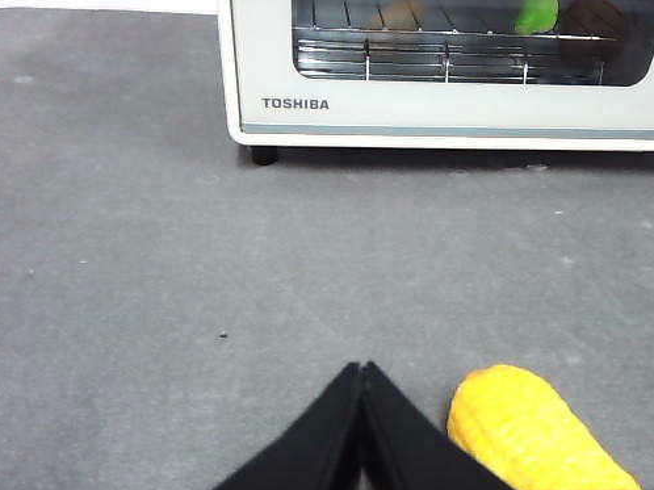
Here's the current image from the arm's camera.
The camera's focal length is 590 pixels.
Q1. What's the approach distance from the fingertips to the yellow corn cob?
A1. The yellow corn cob: 7.1 cm.

Q2. What's the approach distance from the fingertips to the oven?
A2. The oven: 29.0 cm.

Q3. Would a move to the left bring the gripper in line with the oven? Answer yes or no.
A3. No

Q4. Give the up/down error between the gripper's forward axis and the oven, measured in the wrist camera view.
A4. It's 7.1 cm up.

Q5. Find the left/right offset of the yellow corn cob relative to the tips of the gripper.
A5. Roughly 5.1 cm right.

Q6. Wrist camera view: which way, up or down, to aim the gripper at the yellow corn cob?
A6. It's down.

